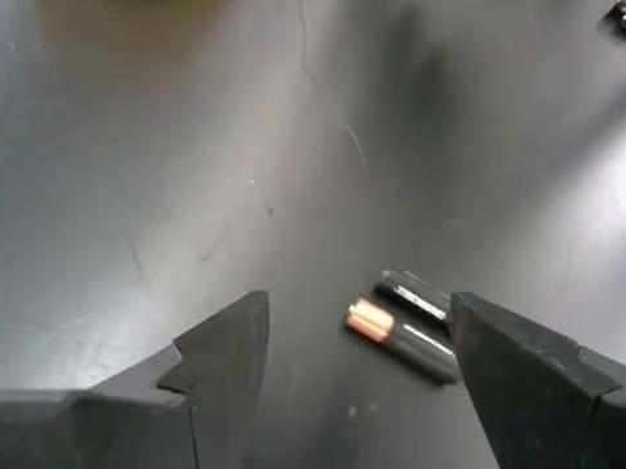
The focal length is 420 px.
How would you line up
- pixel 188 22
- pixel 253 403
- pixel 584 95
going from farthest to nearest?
pixel 584 95 → pixel 188 22 → pixel 253 403

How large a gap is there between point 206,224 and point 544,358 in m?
0.12

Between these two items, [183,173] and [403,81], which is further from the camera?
[403,81]

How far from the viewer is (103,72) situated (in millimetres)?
175

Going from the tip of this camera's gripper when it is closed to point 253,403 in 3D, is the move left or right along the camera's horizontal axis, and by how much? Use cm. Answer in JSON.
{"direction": "left", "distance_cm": 2.5}

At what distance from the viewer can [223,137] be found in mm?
177

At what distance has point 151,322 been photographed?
13.3 cm

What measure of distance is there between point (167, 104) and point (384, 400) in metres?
0.14

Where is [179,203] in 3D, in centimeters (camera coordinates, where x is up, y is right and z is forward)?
(1.1, -4.9, 15.6)

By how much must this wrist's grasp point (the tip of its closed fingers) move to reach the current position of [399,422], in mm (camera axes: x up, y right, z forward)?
(-43, 17, 31)

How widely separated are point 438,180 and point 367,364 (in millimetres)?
99

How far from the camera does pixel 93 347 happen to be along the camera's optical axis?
0.12 meters

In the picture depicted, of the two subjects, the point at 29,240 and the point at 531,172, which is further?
the point at 531,172

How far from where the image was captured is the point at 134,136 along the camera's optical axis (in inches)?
6.50

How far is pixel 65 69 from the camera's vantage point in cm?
17.0

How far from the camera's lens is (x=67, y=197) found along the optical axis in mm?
145

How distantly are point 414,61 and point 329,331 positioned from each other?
0.561 ft

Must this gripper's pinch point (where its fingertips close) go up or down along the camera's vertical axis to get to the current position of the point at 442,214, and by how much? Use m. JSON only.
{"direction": "up", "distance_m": 0.029}

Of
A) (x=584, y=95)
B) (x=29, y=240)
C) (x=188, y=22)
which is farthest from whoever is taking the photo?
(x=584, y=95)

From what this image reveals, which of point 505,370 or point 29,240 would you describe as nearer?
point 505,370

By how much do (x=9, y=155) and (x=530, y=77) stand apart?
0.29 m

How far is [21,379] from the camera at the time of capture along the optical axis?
117 millimetres

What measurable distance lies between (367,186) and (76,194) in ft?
0.37

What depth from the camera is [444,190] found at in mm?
200

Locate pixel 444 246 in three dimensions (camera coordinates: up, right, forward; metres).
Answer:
(-0.005, 0.057, 0.183)

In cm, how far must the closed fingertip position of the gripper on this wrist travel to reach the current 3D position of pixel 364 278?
5.5

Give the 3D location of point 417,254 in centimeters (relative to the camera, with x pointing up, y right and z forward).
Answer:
(-0.9, 4.4, 17.7)
